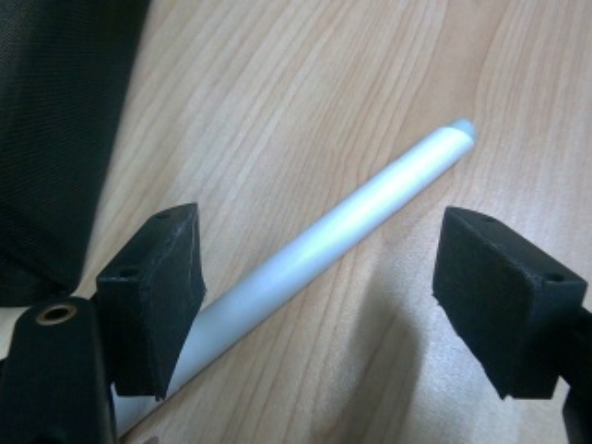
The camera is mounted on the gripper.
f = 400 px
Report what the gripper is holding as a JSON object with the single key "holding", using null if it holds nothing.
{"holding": null}
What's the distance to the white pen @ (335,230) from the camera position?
0.121 m
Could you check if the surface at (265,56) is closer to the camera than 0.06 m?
no
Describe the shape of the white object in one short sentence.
It is a long, thin, straight cylinder.
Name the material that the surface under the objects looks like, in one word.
Wood
